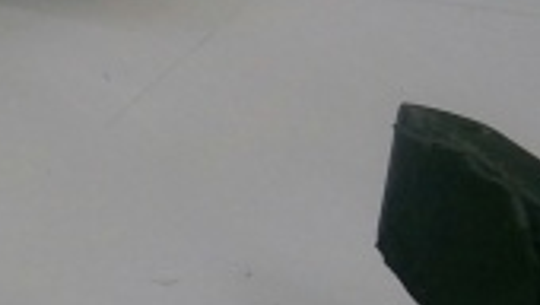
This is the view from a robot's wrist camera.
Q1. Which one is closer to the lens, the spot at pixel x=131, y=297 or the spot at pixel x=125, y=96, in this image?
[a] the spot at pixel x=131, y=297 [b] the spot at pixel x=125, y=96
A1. a

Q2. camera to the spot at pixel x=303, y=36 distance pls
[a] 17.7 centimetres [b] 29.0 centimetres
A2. b

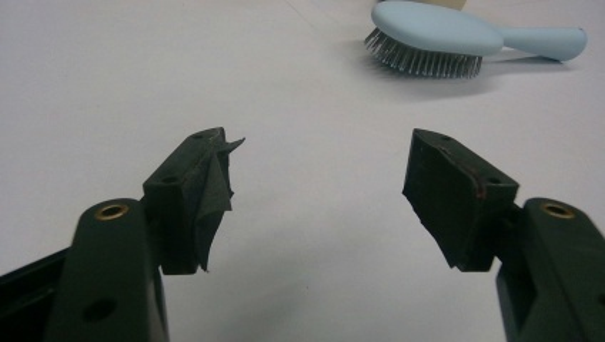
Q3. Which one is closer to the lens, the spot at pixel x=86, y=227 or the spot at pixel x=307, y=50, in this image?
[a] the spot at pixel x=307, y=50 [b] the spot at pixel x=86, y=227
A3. b

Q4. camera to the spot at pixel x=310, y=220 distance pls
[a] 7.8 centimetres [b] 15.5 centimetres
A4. b

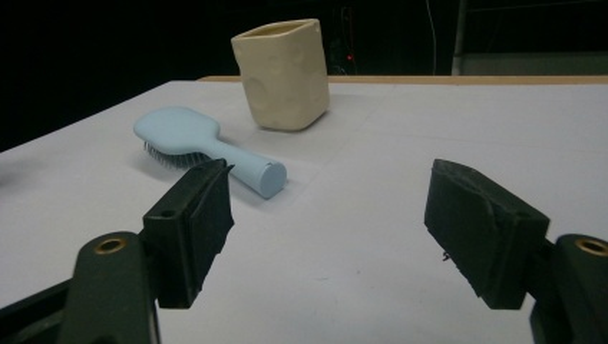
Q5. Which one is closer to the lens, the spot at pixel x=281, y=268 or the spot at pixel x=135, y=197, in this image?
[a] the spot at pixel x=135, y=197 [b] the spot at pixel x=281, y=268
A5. b

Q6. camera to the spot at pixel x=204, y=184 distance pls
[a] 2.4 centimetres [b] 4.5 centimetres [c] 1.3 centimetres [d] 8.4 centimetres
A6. d

